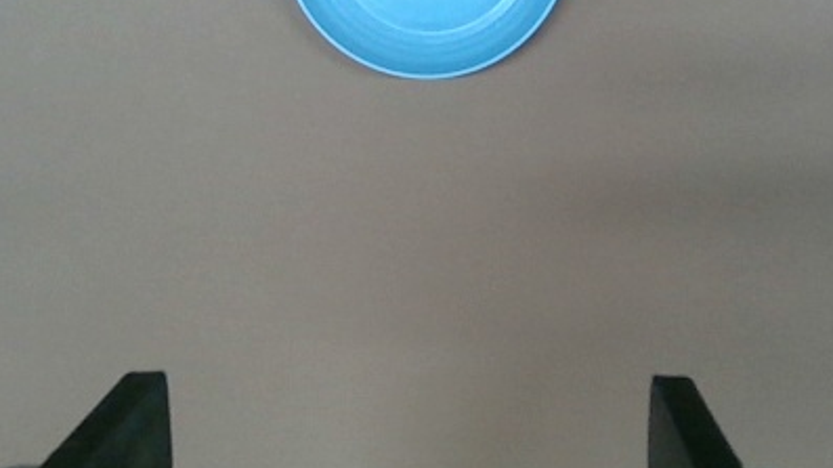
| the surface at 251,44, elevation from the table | 0 millimetres. |
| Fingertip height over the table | 435 millimetres. |
